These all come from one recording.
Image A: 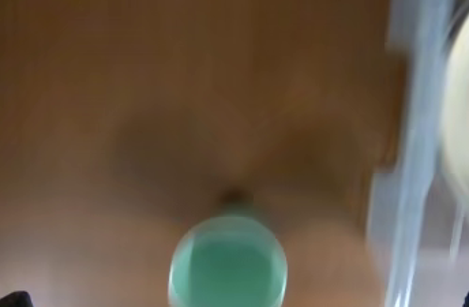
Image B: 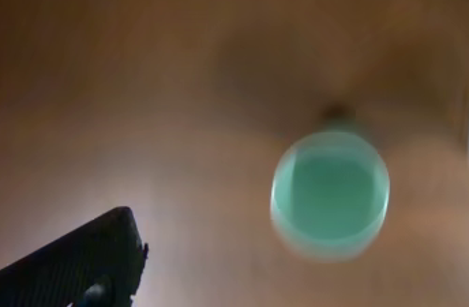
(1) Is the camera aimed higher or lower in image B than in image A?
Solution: lower
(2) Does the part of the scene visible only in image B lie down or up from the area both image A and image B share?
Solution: down
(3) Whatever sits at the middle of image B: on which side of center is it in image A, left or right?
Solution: left
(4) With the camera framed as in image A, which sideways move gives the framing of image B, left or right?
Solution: left
